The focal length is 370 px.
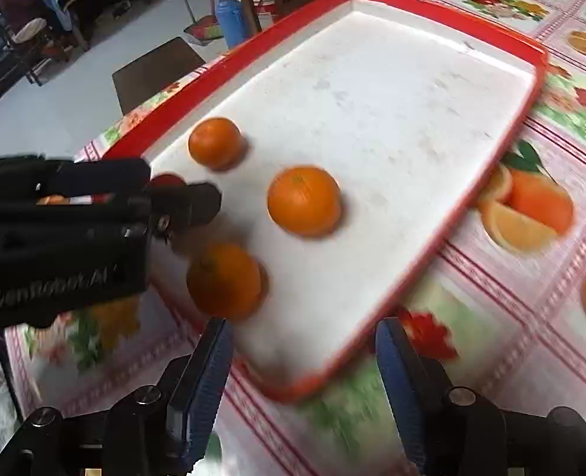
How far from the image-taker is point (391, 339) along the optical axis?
0.103m

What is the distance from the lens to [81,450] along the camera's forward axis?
6.3 centimetres

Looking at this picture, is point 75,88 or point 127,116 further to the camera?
point 75,88

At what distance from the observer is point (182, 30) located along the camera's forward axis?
2.210m

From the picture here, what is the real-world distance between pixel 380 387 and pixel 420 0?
0.974 feet

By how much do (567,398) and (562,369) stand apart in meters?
0.015

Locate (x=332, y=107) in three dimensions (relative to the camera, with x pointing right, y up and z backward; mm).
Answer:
(27, 89, -239)

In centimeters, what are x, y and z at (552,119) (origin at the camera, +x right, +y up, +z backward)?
(18.2, 8.2, -19.9)

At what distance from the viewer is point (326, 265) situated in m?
0.180

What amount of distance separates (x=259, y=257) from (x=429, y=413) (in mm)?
131

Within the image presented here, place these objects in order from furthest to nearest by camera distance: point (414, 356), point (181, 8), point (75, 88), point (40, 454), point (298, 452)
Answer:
point (181, 8) > point (75, 88) > point (298, 452) > point (414, 356) > point (40, 454)

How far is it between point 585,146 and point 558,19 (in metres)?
0.215

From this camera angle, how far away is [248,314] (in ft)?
0.573

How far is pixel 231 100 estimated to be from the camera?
26.8 centimetres

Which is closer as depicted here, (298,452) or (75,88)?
(298,452)

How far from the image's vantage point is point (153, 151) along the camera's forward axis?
25.0 centimetres

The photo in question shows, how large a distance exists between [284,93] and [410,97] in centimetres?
9.3

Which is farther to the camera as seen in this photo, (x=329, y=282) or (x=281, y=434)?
(x=329, y=282)

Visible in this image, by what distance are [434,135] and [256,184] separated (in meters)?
0.114

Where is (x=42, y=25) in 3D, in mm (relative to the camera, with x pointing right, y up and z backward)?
(-2219, 1844, -2242)

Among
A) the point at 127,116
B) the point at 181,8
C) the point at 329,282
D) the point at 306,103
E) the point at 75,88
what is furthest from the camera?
the point at 181,8

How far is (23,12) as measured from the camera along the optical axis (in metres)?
2.131

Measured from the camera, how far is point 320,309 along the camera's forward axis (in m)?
0.170
